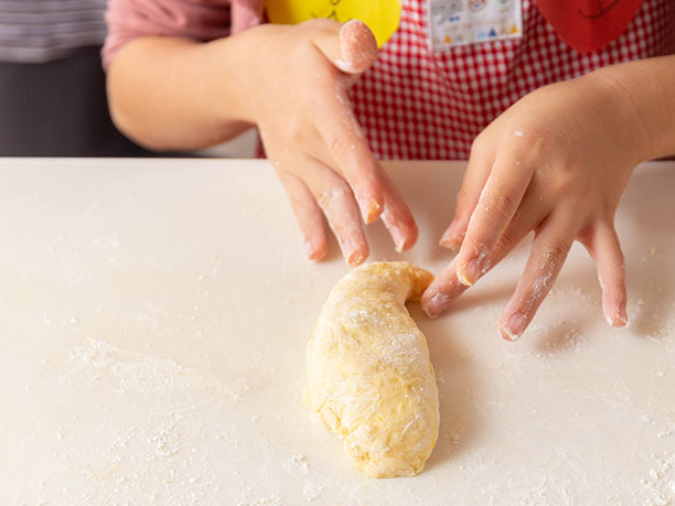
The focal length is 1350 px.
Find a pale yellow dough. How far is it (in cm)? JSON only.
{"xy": [376, 370], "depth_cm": 69.8}
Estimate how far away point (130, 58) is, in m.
0.979
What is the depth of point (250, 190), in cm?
85.9
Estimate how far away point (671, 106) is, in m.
0.826
